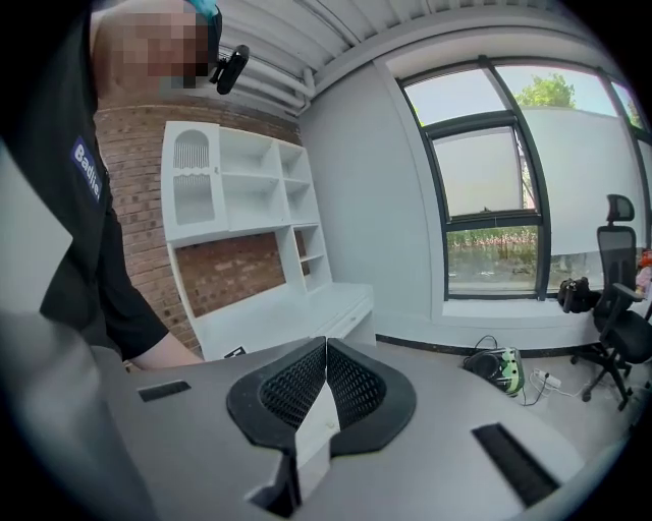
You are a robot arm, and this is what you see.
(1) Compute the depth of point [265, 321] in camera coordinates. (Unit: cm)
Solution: 72.3
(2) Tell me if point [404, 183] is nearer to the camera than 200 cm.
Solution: yes
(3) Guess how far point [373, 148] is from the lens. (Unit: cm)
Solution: 103.8
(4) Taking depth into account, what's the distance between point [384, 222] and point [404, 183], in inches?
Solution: 12.9
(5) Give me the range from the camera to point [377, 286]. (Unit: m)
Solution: 1.303
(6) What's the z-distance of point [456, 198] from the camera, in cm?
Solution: 101.0
